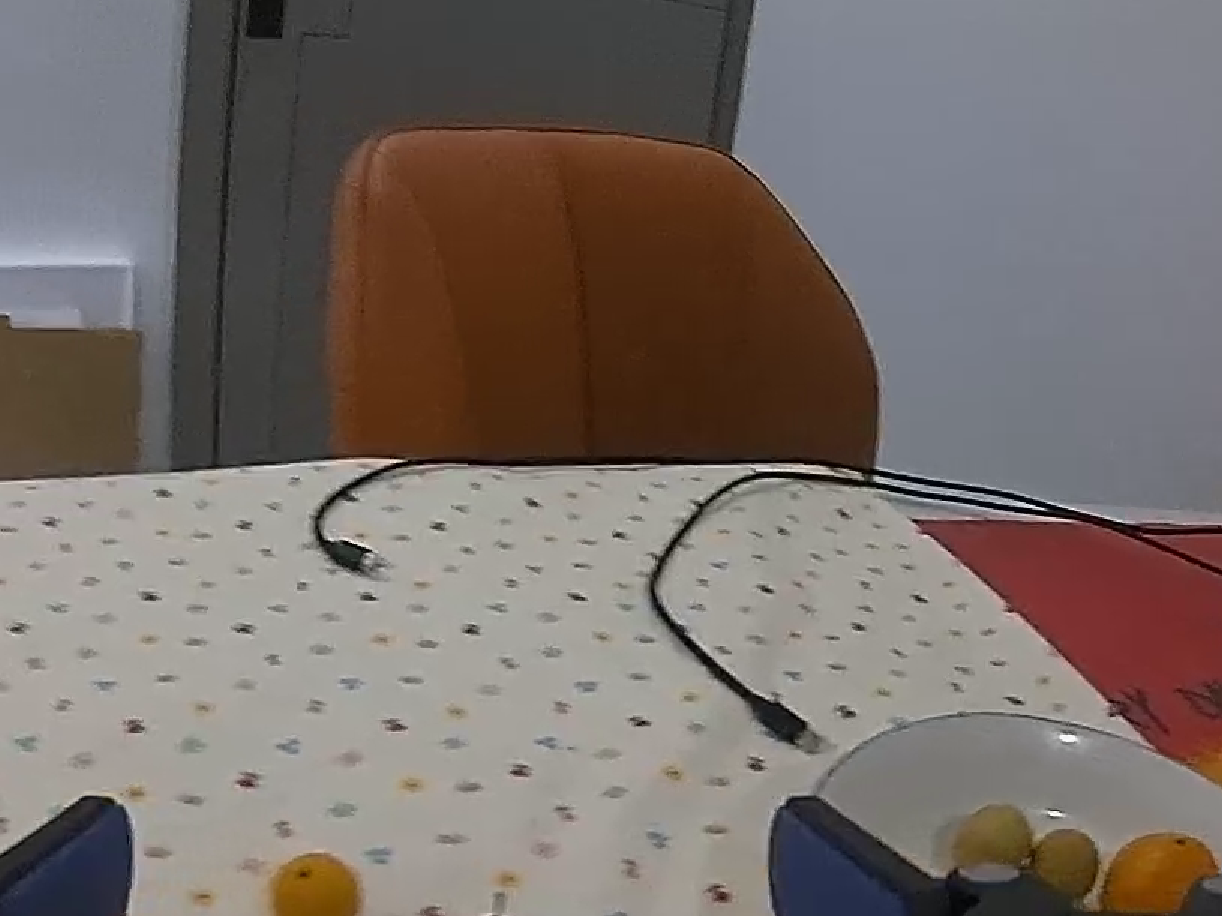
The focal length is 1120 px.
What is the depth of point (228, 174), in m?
1.593
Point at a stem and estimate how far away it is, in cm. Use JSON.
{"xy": [498, 903], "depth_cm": 31.2}
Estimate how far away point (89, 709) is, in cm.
37.2
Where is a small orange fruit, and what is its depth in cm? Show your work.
Pixel: (314, 895)
Edge pixels: (272, 908), (362, 893)
Apparent size = sqrt((362 - 272)^2 + (908 - 893)^2) = 91 px
True size: about 2.5 cm
Depth = focal length * true size / apparent size = 1120 * 2.5 / 91 = 30.8 cm
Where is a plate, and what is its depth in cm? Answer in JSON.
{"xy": [1039, 753], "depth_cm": 35.1}
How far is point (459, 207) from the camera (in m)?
0.672
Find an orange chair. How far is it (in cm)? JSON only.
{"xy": [590, 294], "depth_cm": 76.5}
